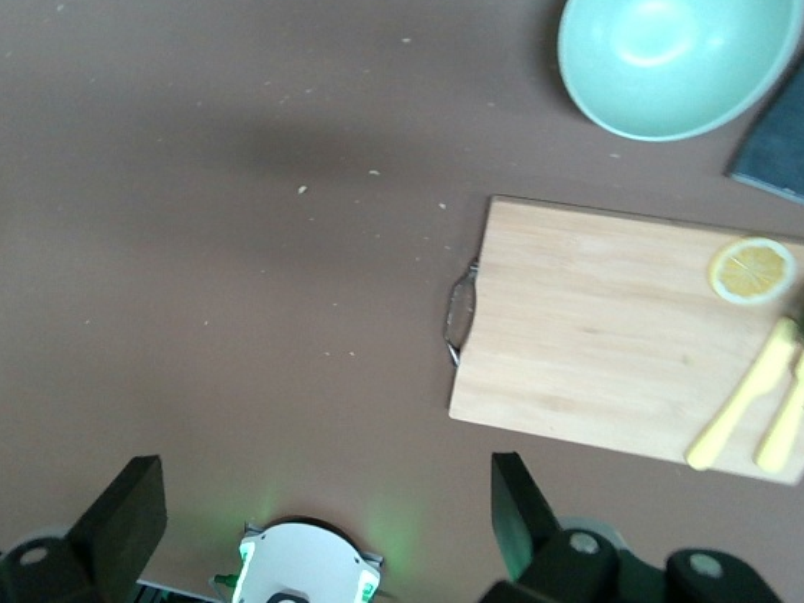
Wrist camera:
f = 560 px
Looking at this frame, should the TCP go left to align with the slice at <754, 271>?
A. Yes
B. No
B.
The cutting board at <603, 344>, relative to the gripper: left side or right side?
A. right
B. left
A.
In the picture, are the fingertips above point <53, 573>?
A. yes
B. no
A.
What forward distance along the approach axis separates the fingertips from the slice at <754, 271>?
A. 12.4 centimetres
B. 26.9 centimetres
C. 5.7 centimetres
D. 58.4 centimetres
B.
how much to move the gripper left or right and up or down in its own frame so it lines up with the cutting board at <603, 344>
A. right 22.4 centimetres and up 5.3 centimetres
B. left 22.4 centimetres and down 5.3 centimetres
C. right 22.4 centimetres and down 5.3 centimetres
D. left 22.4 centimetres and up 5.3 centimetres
C.
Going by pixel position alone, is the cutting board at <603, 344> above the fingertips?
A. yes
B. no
A.
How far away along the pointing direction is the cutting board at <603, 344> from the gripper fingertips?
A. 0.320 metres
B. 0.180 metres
A.
